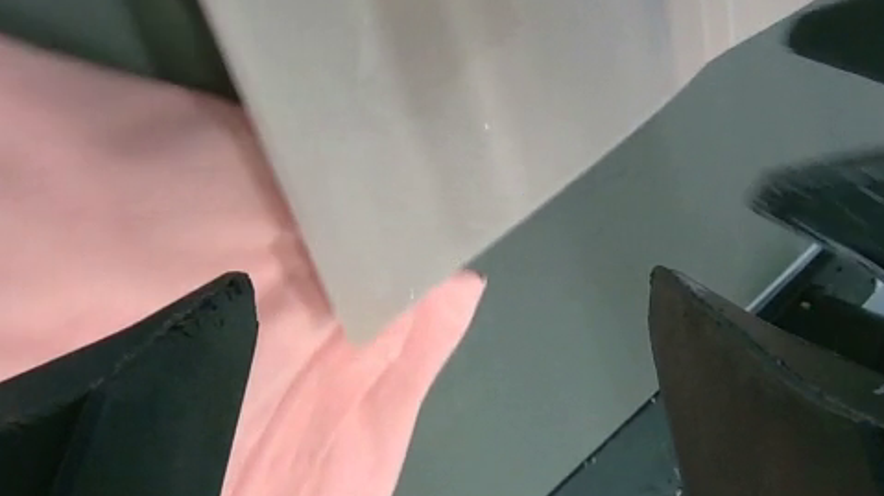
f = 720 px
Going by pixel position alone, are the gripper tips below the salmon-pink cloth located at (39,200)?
Yep.
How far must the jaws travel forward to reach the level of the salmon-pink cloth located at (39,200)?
Roughly 3 cm ahead of the tips.
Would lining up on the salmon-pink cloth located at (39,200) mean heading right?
Nope.
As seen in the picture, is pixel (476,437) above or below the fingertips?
In the picture, pixel (476,437) is below the fingertips.
